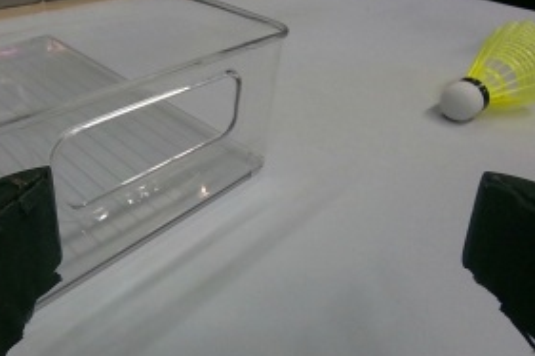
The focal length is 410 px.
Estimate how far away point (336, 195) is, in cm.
22.0
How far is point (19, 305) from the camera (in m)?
0.075
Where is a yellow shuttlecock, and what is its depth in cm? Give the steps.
Location: (518, 73)
Edge pixels: (493, 35), (512, 105)
Apparent size = √((512 - 493)² + (105 - 35)²) = 73 px
Actual size ≈ 5.4 cm
Distance = focal length × actual size / apparent size = 410 × 5.4 / 73 = 30.3 cm
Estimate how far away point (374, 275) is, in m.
0.180
